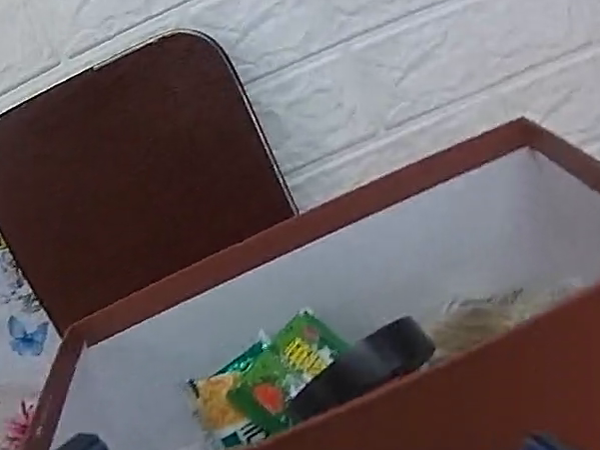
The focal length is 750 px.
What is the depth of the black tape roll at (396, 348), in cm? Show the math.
Real span ~ 6.6 cm
Opposite edges: (290, 403), (426, 335)
Apparent span = sqrt((426 - 290)**2 + (403 - 335)**2) = 152 px
Distance from the camera = focal length * real span / apparent span = 750 * 6.6 / 152 = 32.6 cm
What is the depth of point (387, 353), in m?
0.31
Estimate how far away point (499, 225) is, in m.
0.39
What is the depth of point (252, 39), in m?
0.49
